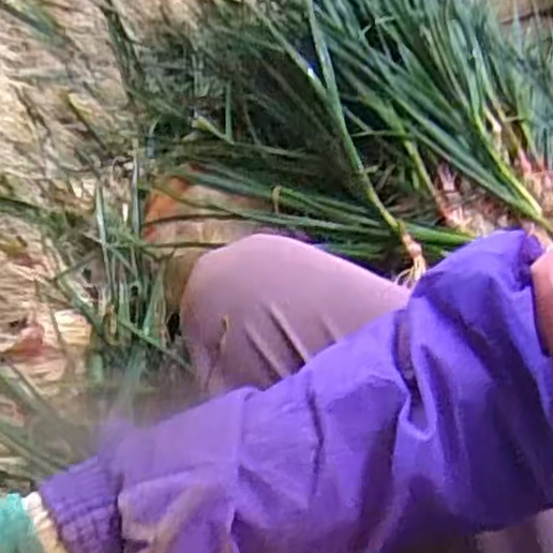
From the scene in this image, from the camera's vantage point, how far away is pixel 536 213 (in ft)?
2.260

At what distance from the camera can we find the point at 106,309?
702 mm

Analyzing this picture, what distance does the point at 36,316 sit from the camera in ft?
2.210

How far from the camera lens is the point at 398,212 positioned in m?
0.716

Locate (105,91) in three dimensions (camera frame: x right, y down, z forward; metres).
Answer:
(-0.213, -0.232, 0.956)

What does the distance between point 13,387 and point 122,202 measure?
26.1 centimetres

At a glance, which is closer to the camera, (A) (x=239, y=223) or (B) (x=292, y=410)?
(B) (x=292, y=410)

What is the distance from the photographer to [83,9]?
91.2 cm

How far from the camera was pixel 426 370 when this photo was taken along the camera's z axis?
0.325 metres

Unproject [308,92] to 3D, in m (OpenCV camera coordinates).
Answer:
(0.034, -0.195, 0.801)

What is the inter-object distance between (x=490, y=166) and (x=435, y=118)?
7.1cm

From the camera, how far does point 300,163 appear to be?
0.774 m

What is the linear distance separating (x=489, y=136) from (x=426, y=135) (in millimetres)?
69

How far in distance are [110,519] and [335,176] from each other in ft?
1.661

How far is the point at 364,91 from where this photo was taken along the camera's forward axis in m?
0.749

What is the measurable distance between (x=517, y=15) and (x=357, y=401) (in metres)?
1.085

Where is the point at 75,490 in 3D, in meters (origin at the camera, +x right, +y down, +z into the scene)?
(-0.077, 0.083, 0.298)

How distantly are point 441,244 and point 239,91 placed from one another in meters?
0.300

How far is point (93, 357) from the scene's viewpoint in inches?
27.60
